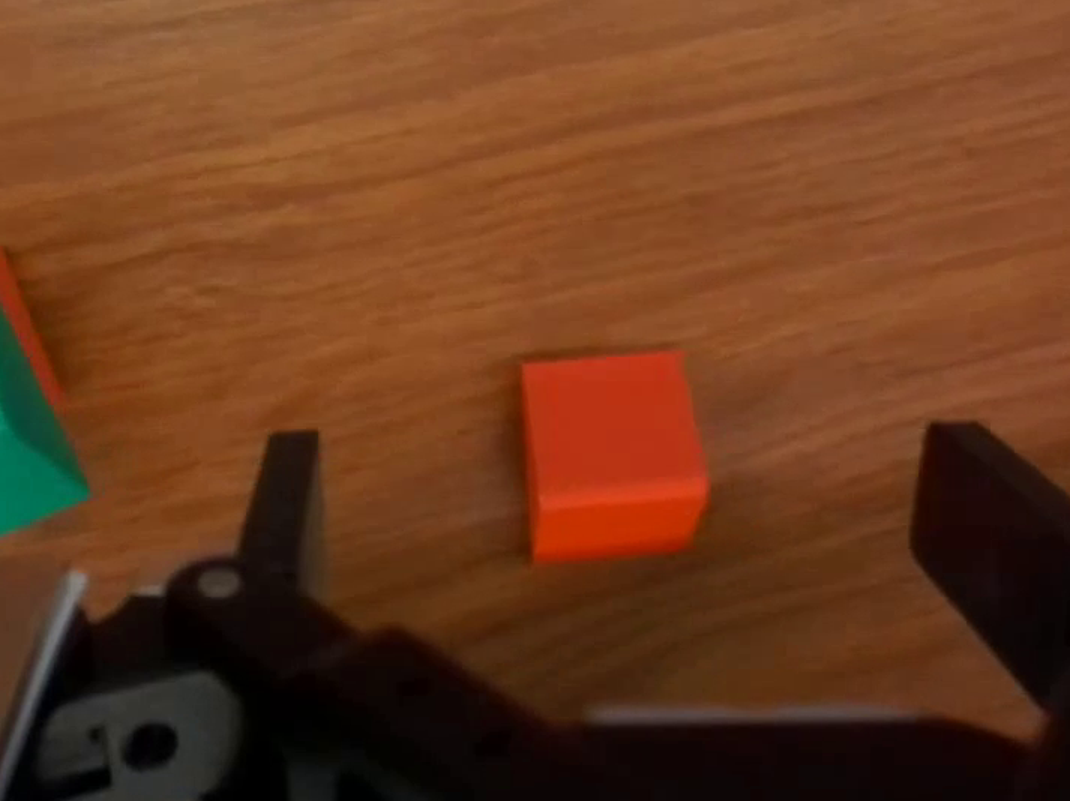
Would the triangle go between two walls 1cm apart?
no
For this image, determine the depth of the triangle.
19.2cm
